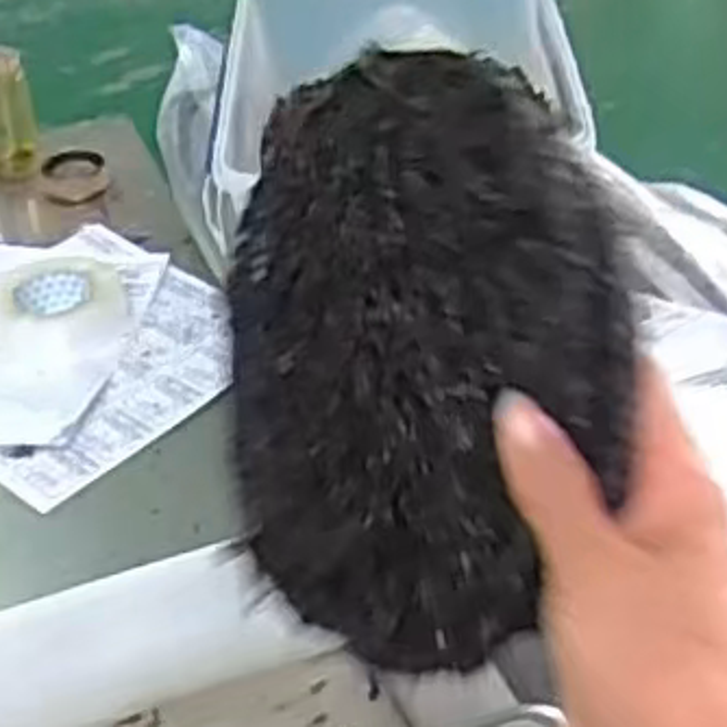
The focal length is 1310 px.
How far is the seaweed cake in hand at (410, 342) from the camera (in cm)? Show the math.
Opposite edges: (425, 50), (422, 673)
Real span ≈ 21.9 cm
Span in pixels = √((425 − 422)² + (673 − 50)²) = 623 px
Depth = focal length × real span / span in pixels = 1310 × 21.9 / 623 = 46.0 cm
